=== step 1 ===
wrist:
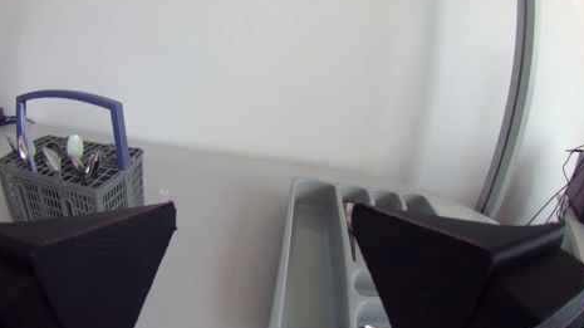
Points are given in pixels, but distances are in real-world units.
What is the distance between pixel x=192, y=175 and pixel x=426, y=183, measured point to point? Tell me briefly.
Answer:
705 millimeters or so.
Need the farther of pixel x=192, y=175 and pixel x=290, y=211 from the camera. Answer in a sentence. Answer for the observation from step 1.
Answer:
Pixel x=192, y=175 is more distant.
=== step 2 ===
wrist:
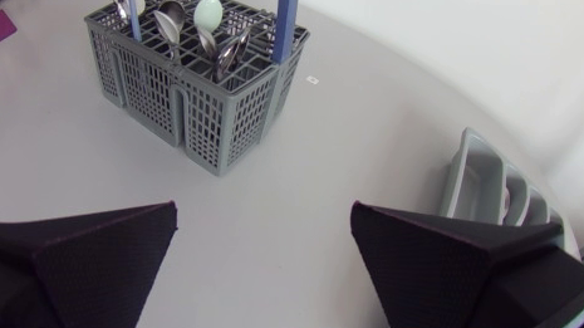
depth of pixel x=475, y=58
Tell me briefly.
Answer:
About 511 millimeters.
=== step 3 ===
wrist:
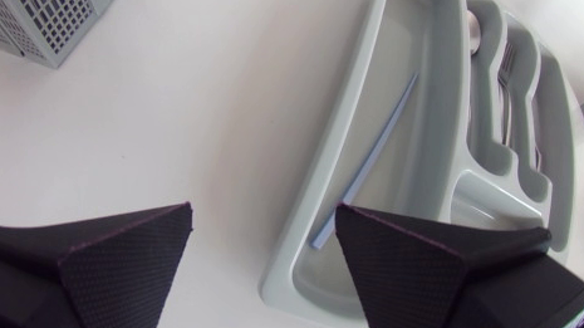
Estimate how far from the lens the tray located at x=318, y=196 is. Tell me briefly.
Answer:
148 millimeters from the camera.
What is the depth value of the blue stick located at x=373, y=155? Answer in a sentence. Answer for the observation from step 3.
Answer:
It's 201 millimeters away.
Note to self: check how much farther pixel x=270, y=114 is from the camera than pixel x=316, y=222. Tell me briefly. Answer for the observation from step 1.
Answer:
255 millimeters more distance.
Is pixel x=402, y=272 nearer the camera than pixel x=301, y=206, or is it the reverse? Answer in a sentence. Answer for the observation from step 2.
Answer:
The nearer one is pixel x=402, y=272.
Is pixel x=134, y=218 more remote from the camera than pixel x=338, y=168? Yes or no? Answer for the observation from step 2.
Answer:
no
